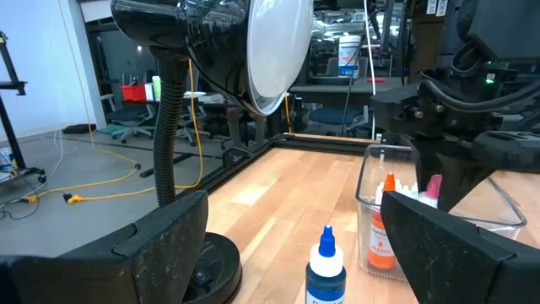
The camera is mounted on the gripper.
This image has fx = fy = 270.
The gripper needs to line up with the small bottle at pixel (325, 269); what side-to-side move does that take?
Right: 0.031 m
distance from camera to the small bottle at pixel (325, 269)?
Approximately 0.215 m
Report the small bottle at pixel (325, 269)'s offset above or below the gripper's aim line in the gripper frame.
Down: 0.103 m
